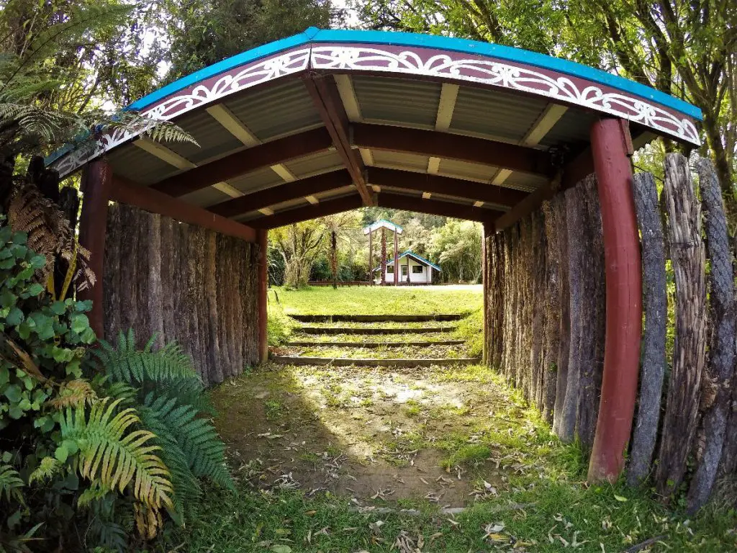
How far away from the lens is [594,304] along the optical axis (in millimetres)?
3816

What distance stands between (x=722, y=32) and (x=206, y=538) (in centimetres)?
726

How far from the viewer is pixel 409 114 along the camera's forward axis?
14.4 ft

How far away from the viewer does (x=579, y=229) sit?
4020 millimetres

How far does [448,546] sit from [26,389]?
101 inches

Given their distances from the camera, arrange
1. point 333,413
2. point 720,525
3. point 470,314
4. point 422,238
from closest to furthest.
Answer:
point 720,525, point 333,413, point 470,314, point 422,238

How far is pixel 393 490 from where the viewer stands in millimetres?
3666

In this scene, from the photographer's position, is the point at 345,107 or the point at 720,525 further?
the point at 345,107

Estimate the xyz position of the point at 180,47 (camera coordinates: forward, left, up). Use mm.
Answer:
(11664, 4812, 5842)

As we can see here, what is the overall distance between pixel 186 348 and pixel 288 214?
334 cm

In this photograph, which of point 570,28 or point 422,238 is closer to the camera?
point 570,28

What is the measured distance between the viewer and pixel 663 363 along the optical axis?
10.5 ft

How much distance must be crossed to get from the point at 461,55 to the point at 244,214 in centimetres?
477

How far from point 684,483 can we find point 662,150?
6.11m

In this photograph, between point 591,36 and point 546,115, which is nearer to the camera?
point 546,115

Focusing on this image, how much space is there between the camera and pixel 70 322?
2549mm

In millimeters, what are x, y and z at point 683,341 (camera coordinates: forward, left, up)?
(2996, -2068, -428)

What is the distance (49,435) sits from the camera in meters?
2.45

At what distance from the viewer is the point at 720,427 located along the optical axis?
293cm

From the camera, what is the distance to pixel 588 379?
380 centimetres

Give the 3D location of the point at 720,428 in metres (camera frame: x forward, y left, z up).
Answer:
(2.93, -2.26, -0.97)

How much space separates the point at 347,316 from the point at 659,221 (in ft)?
28.9

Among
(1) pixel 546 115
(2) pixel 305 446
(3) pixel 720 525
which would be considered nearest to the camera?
(3) pixel 720 525
